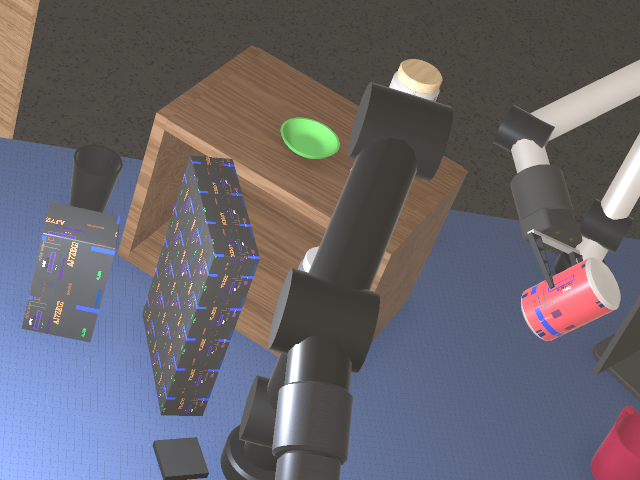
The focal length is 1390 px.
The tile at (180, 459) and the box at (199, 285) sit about 0.7 feet from each other.
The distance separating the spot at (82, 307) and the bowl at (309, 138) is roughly 1.2 feet.
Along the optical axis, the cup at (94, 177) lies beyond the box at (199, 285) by 0.9 feet.
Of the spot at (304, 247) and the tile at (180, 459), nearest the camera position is the tile at (180, 459).
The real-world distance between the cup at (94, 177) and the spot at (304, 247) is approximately 1.1 feet.
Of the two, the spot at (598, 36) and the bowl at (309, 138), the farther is the spot at (598, 36).
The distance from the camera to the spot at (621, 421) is 6.1 feet.
